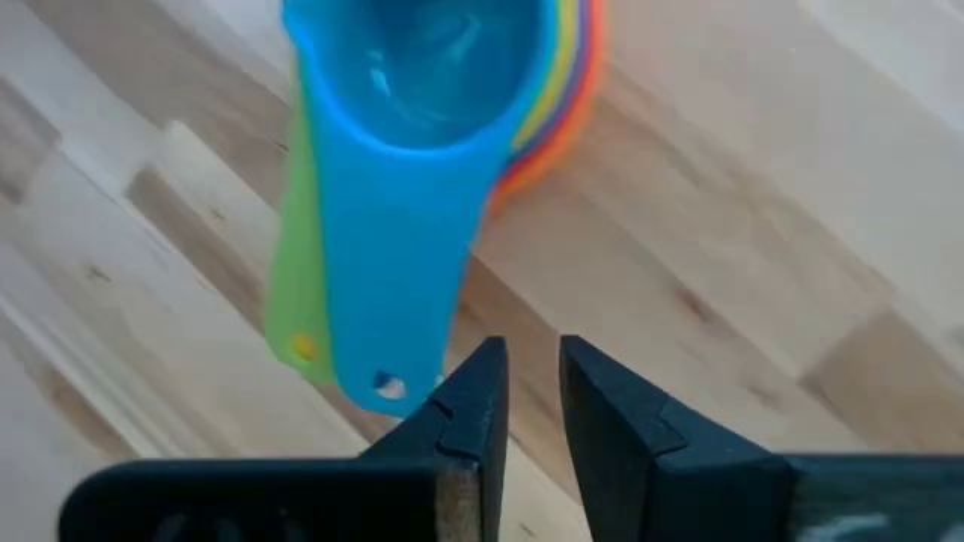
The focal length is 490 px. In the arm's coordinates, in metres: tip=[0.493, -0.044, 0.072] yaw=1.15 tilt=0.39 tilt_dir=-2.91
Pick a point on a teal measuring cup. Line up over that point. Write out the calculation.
Teal measuring cup: at (424, 70)
Going straight down, the gripper lands at: (567, 312)
Offset right in the image ≈ -0.035 m
Offset up in the image ≈ 0.073 m
Image right, in the arm's axes = (cos(yaw), sin(yaw)) = (cos(1.15), sin(1.15)) = (0.408, 0.913)
Image up, in the arm's axes = (-sin(yaw), cos(yaw)) = (-0.913, 0.408)
Move = offset right * image right + offset up * image up = -0.035 * (0.408, 0.913) + 0.073 * (-0.913, 0.408) = (-0.081, -0.002) m
New position = tip + move = (0.493, -0.044) + (-0.081, -0.002) = (0.412, -0.046) m
Distance to move = sqrt((-0.081)^2 + (-0.002)^2) = 0.081 m
Lined up already (within 0.02 m)? 0.081 >= 0.02, so no
